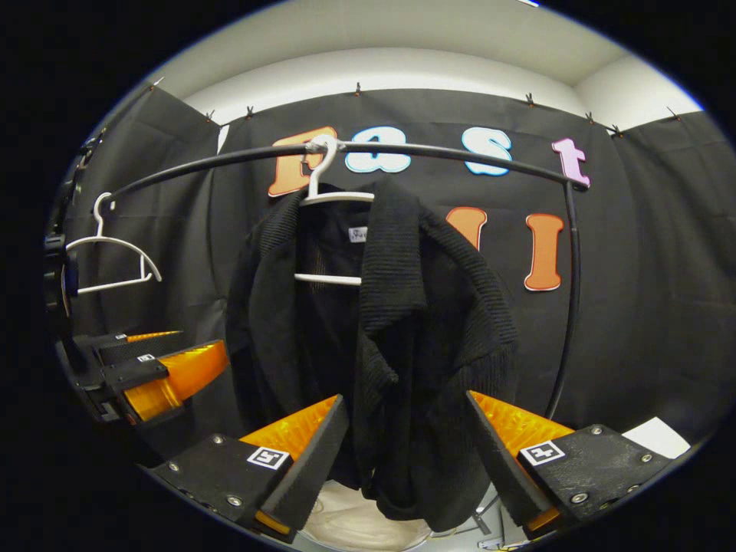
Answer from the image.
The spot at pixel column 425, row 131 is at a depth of 30.9 inches.
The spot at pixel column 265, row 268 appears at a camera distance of 10.6 inches.
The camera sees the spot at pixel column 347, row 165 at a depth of 33.1 inches.
